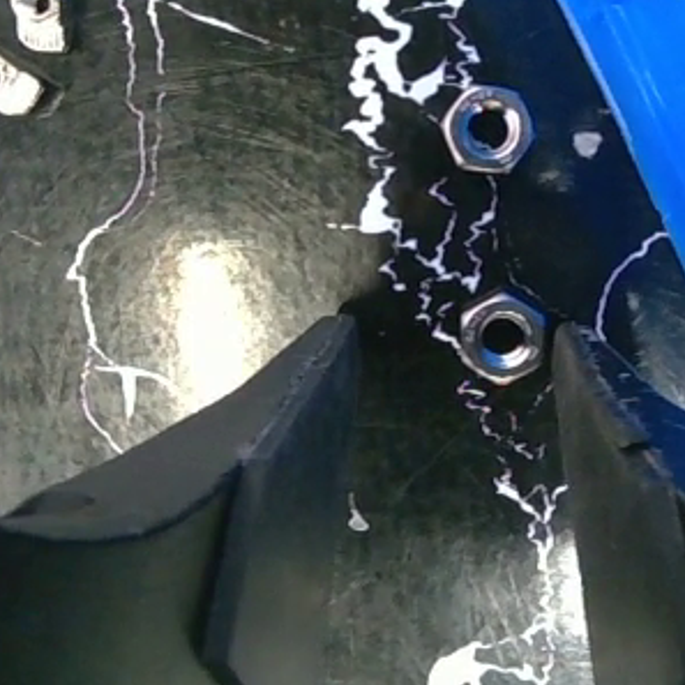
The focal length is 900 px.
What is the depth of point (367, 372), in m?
0.153
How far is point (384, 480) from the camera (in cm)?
15.5
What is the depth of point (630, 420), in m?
0.101
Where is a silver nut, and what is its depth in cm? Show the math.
Position in the image: (487, 125)
Endpoints: (443, 129), (531, 129)
Size in the image = 531 - 443 = 88 px
Physical size ≈ 1.4 cm
Depth = focal length × physical size / size in the image = 900 × 1.4 / 88 = 14.3 cm
